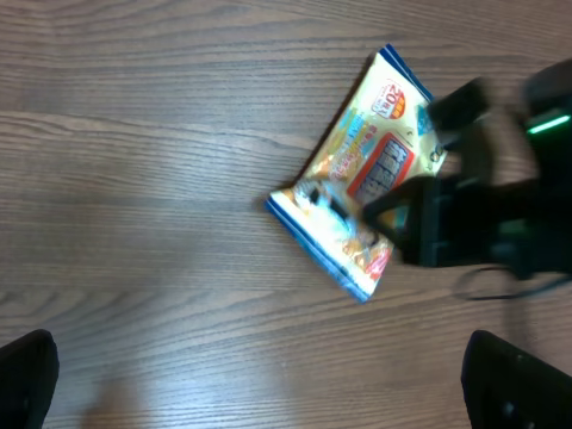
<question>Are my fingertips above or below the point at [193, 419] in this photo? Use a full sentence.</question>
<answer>The fingertips appear above the point at [193, 419] in the photo.</answer>
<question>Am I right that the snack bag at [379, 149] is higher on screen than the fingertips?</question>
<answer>Yes.</answer>
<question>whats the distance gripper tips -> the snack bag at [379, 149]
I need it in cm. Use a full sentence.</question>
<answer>The straight-line distance between the gripper tips and the snack bag is 36.7 cm.</answer>
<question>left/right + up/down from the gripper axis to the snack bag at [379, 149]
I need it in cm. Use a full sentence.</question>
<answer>Aligning the claw with the snack bag at [379, 149] in the gripper's own frame takes 13.7 cm to the right and 4.8 cm down.</answer>
